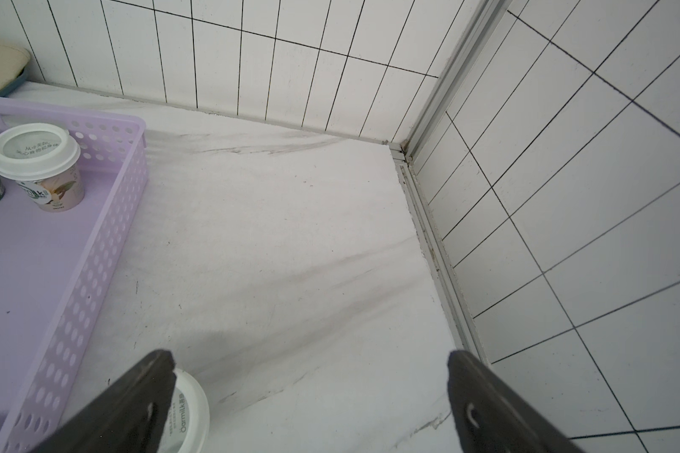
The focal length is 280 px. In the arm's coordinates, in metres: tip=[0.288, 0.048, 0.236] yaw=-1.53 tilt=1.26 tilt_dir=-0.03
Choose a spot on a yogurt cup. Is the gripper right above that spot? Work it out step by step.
Yogurt cup: at (35, 151)
Where the gripper would land: (256, 452)
Error right in the image ≈ -0.275 m
Error up in the image ≈ 0.216 m
Image right, in the arm's axes = (cos(yaw), sin(yaw)) = (cos(-1.53), sin(-1.53)) = (0.041, -0.999)
Image up, in the arm's axes = (-sin(yaw), cos(yaw)) = (0.999, 0.041)
Move = error right × image right + error up × image up = -0.275 × (0.041, -0.999) + 0.216 × (0.999, 0.041) = (0.205, 0.284) m
Goal = tip + move = (0.288, 0.048) + (0.205, 0.284) = (0.493, 0.332) m
Distance to move = √(0.205² + 0.284²) = 0.350 m
Lined up (within 0.02 m)? 0.350 ≥ 0.02, so no
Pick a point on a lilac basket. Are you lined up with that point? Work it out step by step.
Lilac basket: at (15, 267)
Where the gripper would land: (256, 452)
Error right in the image ≈ -0.270 m
Error up in the image ≈ 0.128 m
Image right, in the arm's axes = (cos(yaw), sin(yaw)) = (cos(-1.53), sin(-1.53)) = (0.041, -0.999)
Image up, in the arm's axes = (-sin(yaw), cos(yaw)) = (0.999, 0.041)
Move = error right × image right + error up × image up = -0.270 × (0.041, -0.999) + 0.128 × (0.999, 0.041) = (0.117, 0.275) m
Goal = tip + move = (0.288, 0.048) + (0.117, 0.275) = (0.405, 0.323) m
Distance to move = √(0.117² + 0.275²) = 0.299 m
Lined up (within 0.02 m)? 0.299 ≥ 0.02, so no
